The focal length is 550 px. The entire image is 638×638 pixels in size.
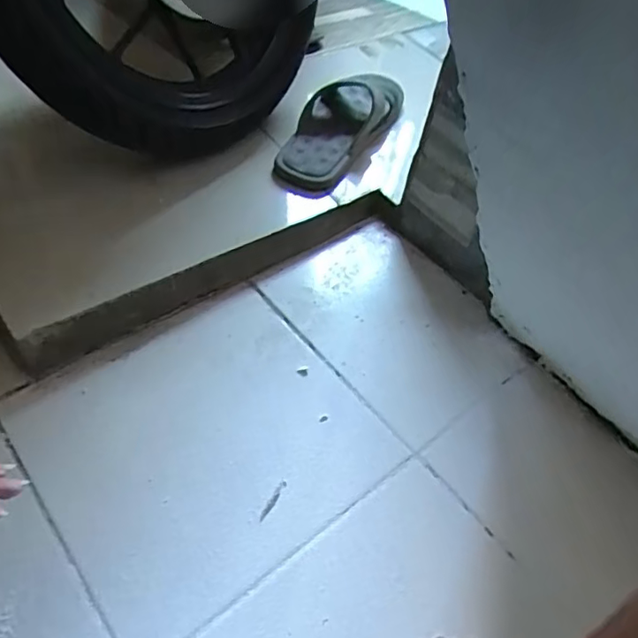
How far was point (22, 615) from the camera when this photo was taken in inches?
17.45

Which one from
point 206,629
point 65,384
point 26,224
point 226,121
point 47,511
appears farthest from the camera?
point 226,121

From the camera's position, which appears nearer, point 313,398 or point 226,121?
point 313,398

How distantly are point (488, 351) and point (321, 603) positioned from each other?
32.5 centimetres

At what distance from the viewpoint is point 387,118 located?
0.82 metres

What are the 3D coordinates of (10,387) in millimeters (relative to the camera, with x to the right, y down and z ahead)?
(-314, 70, 563)

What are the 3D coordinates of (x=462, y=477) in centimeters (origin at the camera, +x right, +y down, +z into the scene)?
(14.0, 15.4, 53.9)

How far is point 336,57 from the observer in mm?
950

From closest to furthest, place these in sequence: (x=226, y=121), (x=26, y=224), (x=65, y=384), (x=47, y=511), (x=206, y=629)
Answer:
(x=206, y=629) → (x=47, y=511) → (x=65, y=384) → (x=26, y=224) → (x=226, y=121)

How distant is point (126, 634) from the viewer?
439 mm

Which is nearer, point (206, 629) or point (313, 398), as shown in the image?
point (206, 629)

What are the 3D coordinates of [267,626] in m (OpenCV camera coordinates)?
(-0.042, 0.249, 0.449)

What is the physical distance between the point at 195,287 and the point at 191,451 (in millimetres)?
198

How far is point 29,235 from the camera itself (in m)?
0.66

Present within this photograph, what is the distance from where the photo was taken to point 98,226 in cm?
65.3

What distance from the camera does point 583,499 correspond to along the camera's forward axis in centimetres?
52.3

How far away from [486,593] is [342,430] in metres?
0.19

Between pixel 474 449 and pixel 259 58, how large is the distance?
1.953 ft

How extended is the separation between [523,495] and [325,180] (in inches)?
17.54

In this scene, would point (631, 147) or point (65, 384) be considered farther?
point (65, 384)

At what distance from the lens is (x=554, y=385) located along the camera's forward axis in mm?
600

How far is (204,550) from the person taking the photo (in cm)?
48.1

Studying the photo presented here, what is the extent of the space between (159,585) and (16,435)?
0.666 ft
